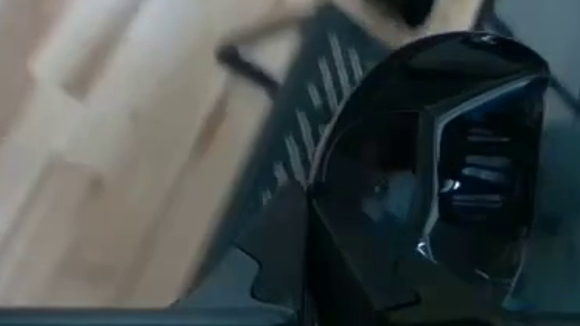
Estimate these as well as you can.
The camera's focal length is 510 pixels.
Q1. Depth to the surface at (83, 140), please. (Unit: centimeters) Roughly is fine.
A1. Approx. 36 cm

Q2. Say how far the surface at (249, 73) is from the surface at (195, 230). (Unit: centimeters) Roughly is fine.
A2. Approx. 14 cm

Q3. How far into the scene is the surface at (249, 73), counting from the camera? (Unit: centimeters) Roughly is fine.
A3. Approx. 43 cm

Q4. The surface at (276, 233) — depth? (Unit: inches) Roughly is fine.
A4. Approx. 3 in

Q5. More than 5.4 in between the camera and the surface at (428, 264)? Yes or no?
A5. No

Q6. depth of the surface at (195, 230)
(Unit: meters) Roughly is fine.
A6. Approx. 0.41 m

